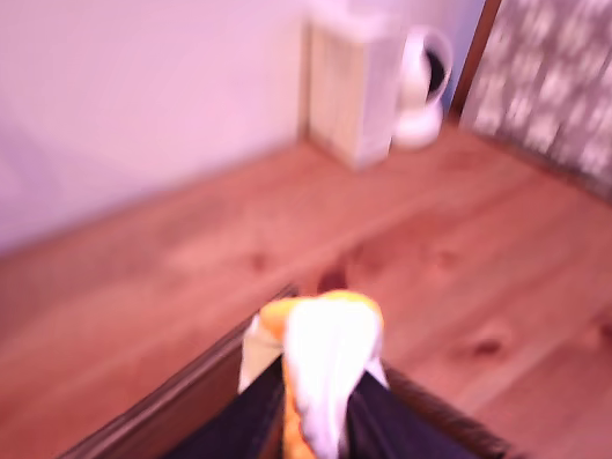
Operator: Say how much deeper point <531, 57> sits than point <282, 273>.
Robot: about 11.8 cm
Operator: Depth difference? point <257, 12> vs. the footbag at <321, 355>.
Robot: about 40.3 cm
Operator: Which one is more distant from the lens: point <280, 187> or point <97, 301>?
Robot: point <280, 187>
